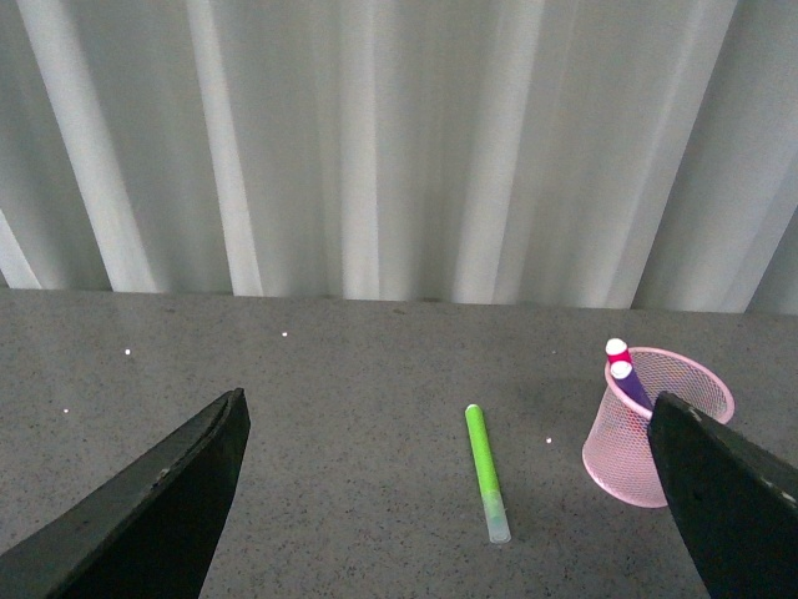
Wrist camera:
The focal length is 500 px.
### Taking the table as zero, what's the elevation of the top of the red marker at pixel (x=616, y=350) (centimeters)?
roughly 12.3 centimeters

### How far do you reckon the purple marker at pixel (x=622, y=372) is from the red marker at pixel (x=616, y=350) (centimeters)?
roughly 1.7 centimeters

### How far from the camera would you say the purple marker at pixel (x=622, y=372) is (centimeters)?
roughly 37.0 centimeters

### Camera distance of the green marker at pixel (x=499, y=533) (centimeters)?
roughly 36.7 centimeters

